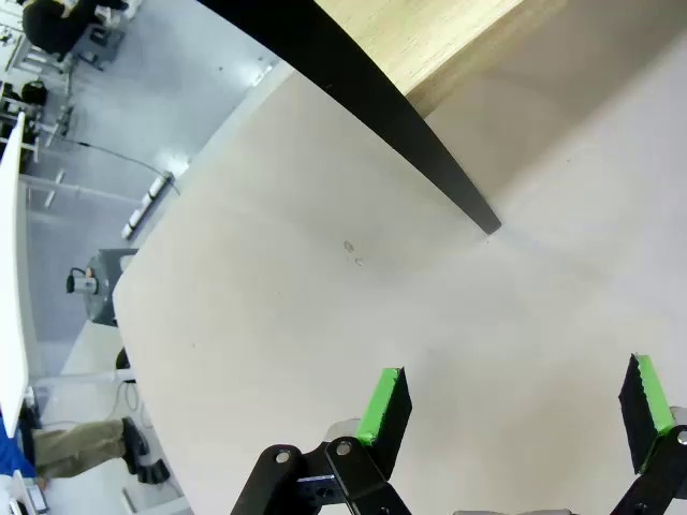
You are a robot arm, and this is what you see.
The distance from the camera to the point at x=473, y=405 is 8.5 inches.
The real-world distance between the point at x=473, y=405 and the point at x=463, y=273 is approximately 3.1 inches.
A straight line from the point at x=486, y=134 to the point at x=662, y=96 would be 5.6 inches long.
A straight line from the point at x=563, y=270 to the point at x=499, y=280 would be 1.6 inches long.
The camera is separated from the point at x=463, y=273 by 8.9 inches.
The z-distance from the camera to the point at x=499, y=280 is 8.6 inches.
